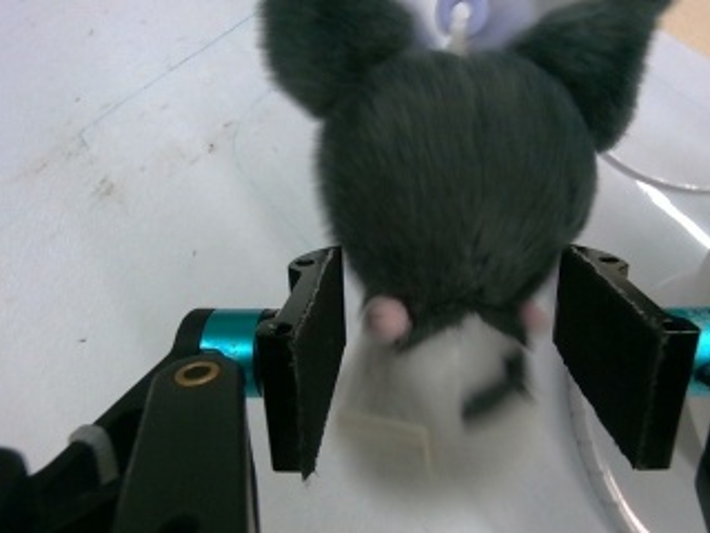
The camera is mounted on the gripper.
- I need the actual distance from pixel (x=32, y=434) to pixel (x=358, y=503), not the on-screen one. Round it.
- approx. 5 in
- pixel (x=52, y=427) or pixel (x=358, y=503) nearer to camera
- pixel (x=358, y=503)
- How far off is pixel (x=32, y=434) from whoever took this picture? Round it.
- approx. 8 in
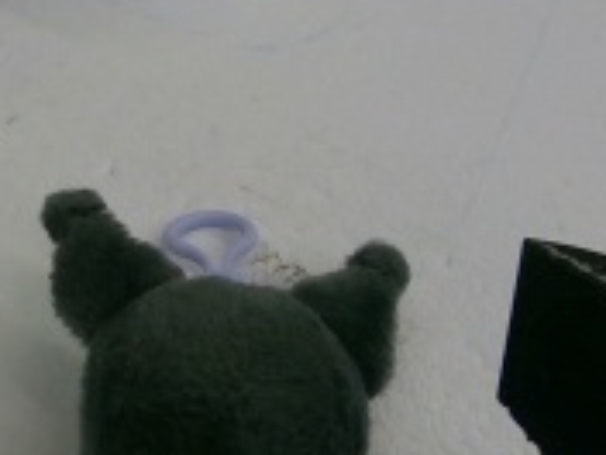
- I need the actual distance from the dark plush toy located at (x=218, y=411) to pixel (x=573, y=94), not the on-screen one. Round it.
- approx. 8 in
- pixel (x=170, y=74) or the dark plush toy located at (x=218, y=411) nearer to camera
- the dark plush toy located at (x=218, y=411)
- How far off is pixel (x=573, y=94) from whoever took this picture? Round it.
- approx. 12 in
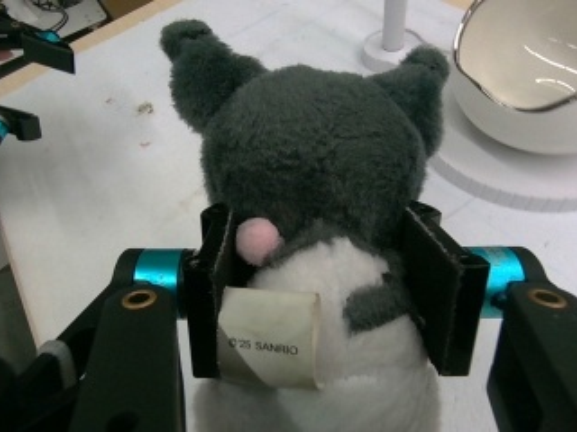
- I need the actual distance from the bowl located at (x=559, y=72) to pixel (x=435, y=328), not the on-screen one. Round it.
- approx. 12 in
- pixel (x=226, y=38) or pixel (x=27, y=314) nearer to camera
- pixel (x=27, y=314)
- How far off is pixel (x=494, y=211) from whoever took this picture? Round it.
- approx. 11 in
